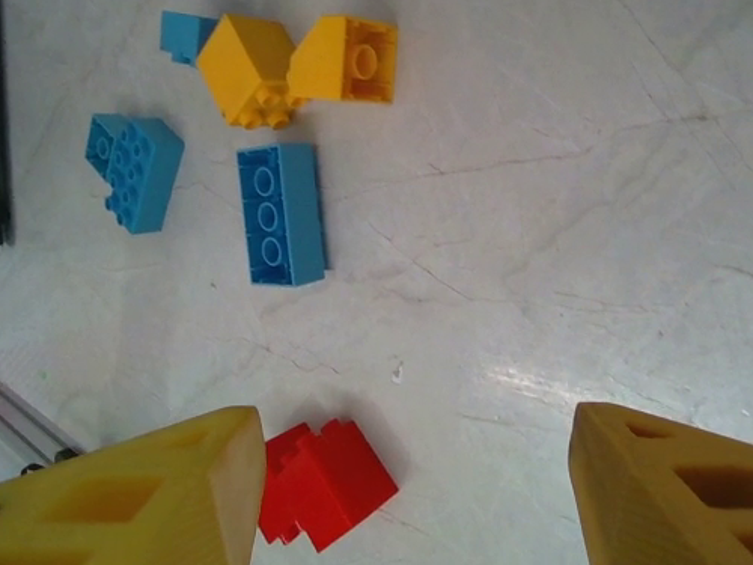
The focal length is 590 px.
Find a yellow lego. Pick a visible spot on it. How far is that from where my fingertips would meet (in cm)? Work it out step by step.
Where the fingertips would meet: at (415, 437), depth ~ 9.3 cm
Yellow lego: at (344, 61), depth ~ 22.1 cm
Ahead = object depth - fingertip depth = 22.1 - 9.3 = 12.8 cm
Right of the fingertips ~ -2.4 cm
Down from the fingertips ~ -9.2 cm
Distance = sqrt(ahead**2 + right**2 + down**2) = sqrt(12.8**2 + (-2.4)**2 + (-9.2)**2) = 15.9 cm
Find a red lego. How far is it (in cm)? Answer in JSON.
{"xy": [327, 479], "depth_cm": 25.3}
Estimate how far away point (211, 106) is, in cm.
32.4
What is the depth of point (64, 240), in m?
0.461
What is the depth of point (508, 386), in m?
0.227
